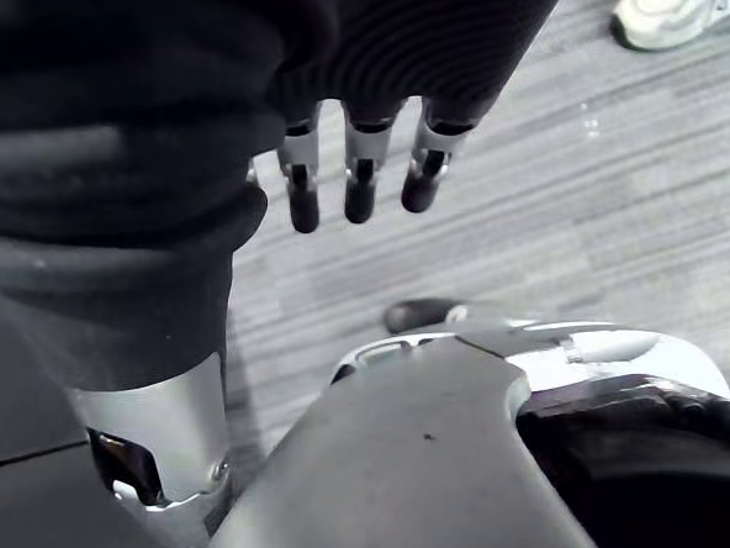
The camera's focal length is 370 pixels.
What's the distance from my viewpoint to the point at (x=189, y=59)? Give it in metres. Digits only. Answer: 0.044
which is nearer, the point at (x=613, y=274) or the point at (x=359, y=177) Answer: point at (x=359, y=177)
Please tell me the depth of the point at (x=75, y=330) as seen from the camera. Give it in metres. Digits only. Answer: 0.058
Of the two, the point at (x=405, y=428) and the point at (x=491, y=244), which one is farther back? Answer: point at (x=491, y=244)
